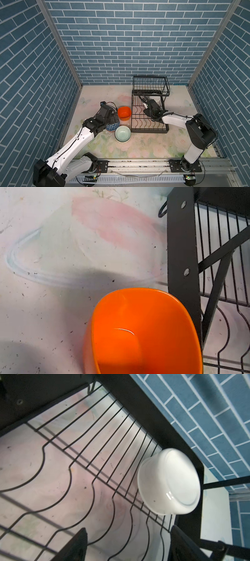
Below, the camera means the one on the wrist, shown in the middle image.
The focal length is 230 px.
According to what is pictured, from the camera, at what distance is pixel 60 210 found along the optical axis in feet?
1.130

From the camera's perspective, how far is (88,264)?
327 millimetres

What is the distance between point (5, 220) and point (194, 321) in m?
0.261

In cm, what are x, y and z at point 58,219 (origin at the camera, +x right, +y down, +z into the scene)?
(-9.6, -8.0, 33.7)

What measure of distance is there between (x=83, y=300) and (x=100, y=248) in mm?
83

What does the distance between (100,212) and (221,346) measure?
25.0 centimetres

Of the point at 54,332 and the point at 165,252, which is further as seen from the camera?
the point at 165,252

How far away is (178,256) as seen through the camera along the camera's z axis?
337 millimetres

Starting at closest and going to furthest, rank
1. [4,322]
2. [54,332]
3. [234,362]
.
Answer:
[4,322] → [54,332] → [234,362]

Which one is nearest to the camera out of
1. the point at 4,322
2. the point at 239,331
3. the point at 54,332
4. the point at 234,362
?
the point at 4,322

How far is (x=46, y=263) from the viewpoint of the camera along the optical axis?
0.298 m

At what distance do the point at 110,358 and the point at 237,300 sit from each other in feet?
0.732

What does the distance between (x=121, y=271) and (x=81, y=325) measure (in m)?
0.100

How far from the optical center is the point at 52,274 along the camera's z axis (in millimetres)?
295

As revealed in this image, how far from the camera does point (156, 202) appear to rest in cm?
43.3

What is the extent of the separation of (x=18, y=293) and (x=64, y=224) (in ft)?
0.394

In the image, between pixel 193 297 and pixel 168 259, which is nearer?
pixel 193 297

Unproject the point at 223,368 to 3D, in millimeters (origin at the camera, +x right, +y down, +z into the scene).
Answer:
(128, 113, 339)

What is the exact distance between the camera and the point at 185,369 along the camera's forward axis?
9.95 inches

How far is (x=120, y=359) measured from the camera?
28.7 centimetres

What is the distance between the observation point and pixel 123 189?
41.4 centimetres

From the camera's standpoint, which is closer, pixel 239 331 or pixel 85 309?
pixel 85 309

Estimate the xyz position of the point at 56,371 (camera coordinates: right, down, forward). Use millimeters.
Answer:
(-78, 97, 243)
